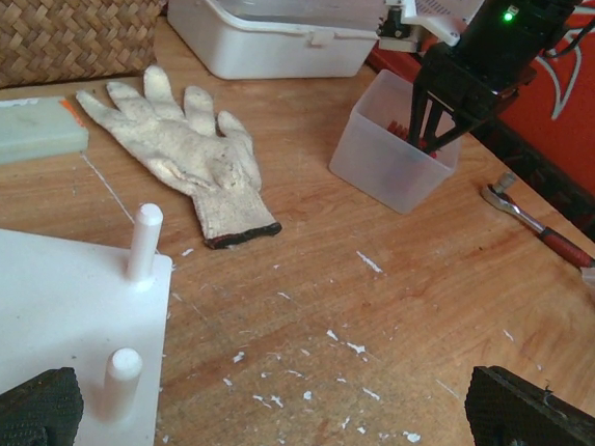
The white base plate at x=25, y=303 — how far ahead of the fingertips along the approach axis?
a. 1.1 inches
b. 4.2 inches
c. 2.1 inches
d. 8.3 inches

b

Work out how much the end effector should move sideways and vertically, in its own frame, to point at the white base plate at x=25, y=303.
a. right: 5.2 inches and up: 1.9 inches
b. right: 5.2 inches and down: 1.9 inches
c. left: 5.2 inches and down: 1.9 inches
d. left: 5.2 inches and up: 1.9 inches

c

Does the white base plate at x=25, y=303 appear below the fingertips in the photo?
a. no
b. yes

a

